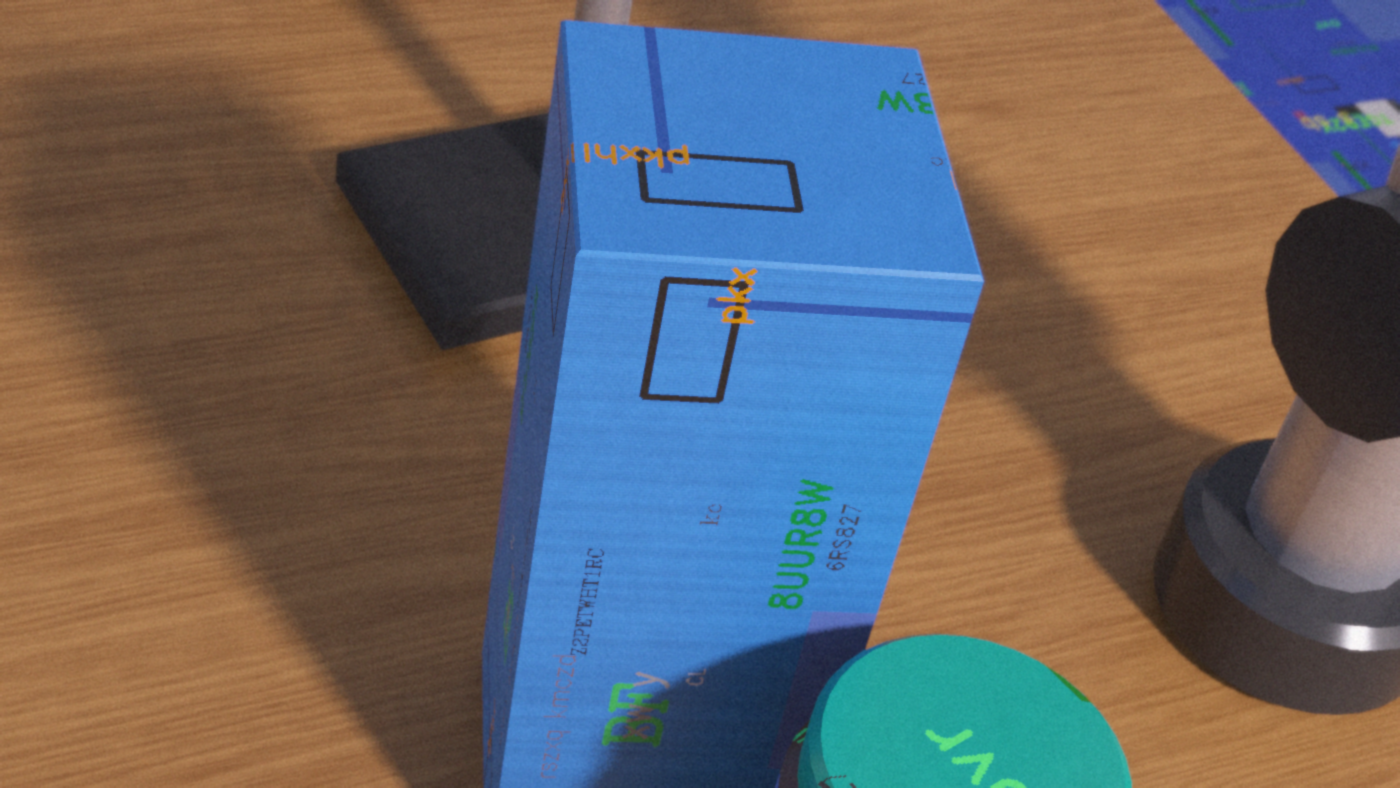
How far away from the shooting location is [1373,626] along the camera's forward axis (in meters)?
0.527

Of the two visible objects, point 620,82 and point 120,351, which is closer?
point 620,82

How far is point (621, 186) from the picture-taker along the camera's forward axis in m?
0.357

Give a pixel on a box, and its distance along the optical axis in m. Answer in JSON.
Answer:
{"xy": [714, 399], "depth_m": 0.368}

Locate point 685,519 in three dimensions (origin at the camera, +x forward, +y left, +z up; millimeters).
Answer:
(389, 3, -24)

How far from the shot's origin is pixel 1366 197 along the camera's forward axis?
0.475 m

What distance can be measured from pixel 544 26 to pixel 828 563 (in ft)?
1.247

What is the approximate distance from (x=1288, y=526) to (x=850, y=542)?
0.600ft

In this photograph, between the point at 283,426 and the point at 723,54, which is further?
the point at 283,426

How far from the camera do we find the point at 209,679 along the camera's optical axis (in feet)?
1.648

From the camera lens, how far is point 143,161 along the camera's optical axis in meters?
0.644

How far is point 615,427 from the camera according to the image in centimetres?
37.1

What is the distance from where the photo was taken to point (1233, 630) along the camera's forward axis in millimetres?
538

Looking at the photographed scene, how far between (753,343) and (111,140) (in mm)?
357

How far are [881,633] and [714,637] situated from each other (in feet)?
0.463

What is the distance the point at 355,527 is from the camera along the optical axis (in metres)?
0.546

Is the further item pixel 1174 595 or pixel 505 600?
pixel 1174 595

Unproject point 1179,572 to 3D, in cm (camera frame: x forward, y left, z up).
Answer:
(55.3, -13.0, -4.8)
